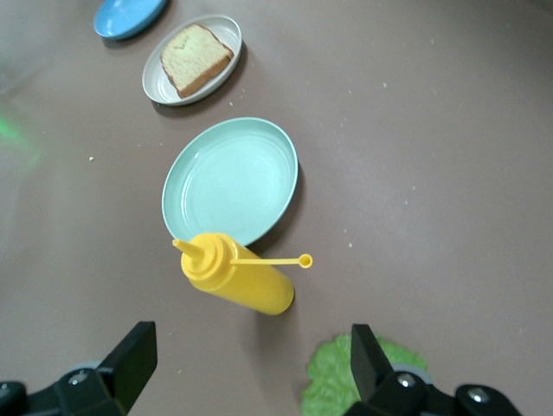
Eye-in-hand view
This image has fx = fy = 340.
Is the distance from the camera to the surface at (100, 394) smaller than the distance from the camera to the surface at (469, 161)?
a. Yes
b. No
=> a.
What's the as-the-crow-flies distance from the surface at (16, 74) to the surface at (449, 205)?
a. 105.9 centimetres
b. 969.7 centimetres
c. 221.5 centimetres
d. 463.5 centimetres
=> a.
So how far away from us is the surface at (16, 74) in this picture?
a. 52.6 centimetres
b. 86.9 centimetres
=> b.
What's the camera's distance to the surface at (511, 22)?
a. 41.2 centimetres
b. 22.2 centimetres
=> a.
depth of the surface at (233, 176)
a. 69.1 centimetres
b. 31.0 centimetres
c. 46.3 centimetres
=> c.
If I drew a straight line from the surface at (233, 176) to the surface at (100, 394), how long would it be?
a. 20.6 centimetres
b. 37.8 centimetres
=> b.
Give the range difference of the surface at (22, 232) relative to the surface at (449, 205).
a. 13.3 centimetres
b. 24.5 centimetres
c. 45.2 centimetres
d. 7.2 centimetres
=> b.
